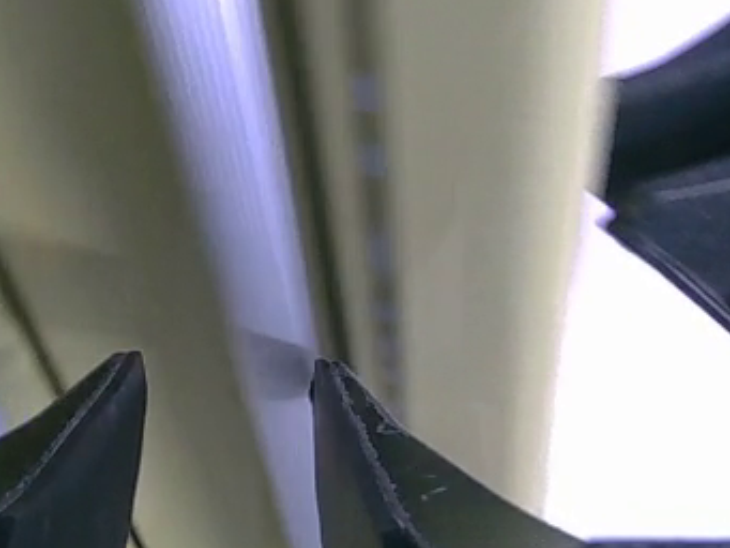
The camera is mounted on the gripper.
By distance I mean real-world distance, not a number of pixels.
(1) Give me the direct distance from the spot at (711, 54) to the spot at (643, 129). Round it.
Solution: 3 centimetres
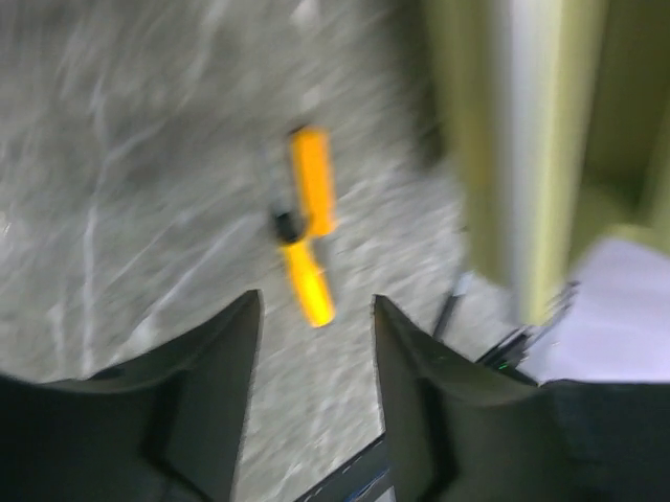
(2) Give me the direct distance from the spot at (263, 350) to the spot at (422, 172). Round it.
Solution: 18 centimetres
